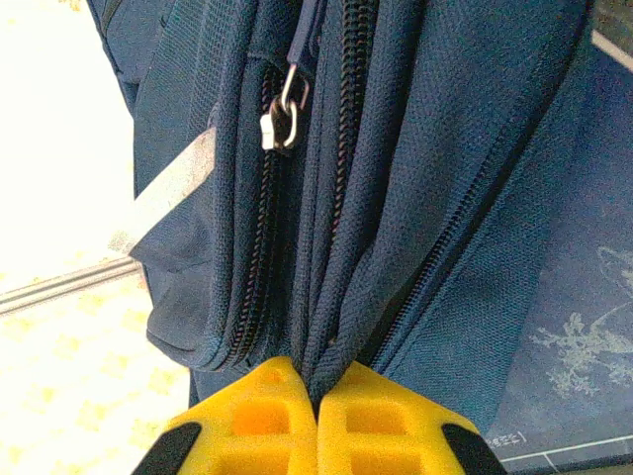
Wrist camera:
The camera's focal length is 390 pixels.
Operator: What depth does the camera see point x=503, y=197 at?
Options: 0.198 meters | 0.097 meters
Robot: 0.097 meters
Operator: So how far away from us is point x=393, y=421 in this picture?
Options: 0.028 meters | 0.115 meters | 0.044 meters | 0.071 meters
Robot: 0.071 meters
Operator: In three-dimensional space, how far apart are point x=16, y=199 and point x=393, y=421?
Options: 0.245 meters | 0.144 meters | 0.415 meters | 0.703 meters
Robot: 0.703 meters
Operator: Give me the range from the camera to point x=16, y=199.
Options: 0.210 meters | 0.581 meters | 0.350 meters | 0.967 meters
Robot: 0.581 meters
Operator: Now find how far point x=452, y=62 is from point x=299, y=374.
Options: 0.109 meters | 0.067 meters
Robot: 0.067 meters
